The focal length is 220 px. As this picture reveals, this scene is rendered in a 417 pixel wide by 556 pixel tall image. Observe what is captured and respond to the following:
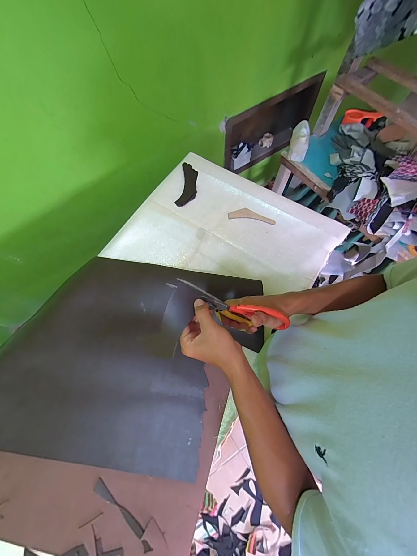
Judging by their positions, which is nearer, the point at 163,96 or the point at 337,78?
the point at 337,78

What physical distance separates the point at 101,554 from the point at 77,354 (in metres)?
0.402

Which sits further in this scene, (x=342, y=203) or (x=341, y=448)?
(x=342, y=203)

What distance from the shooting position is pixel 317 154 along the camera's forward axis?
98.4cm

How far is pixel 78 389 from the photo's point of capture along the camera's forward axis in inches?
22.11

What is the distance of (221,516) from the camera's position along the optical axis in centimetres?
103.0

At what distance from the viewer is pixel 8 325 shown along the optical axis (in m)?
1.355

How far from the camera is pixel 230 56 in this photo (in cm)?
91.2

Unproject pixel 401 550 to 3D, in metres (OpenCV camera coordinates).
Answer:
(0.130, 0.185, 0.151)

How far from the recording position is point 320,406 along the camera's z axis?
25.0 cm

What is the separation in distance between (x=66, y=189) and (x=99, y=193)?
13.8 cm

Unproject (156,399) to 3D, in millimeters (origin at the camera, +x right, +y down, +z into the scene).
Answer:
(-128, 299, 547)

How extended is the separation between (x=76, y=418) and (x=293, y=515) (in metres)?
0.502

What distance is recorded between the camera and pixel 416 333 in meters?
0.211

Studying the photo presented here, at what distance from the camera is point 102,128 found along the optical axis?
0.835 metres

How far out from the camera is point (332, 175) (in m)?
0.922

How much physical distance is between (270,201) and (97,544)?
952mm

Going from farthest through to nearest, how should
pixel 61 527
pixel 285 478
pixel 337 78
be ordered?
1. pixel 337 78
2. pixel 61 527
3. pixel 285 478

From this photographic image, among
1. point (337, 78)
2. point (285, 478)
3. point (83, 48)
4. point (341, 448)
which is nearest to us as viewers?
point (341, 448)

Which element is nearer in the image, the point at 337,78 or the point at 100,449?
the point at 100,449

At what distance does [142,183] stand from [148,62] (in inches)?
18.54

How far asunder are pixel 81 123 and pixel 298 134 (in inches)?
32.45

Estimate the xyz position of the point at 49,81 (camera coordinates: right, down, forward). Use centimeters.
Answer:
(-47.1, -58.0, 66.0)
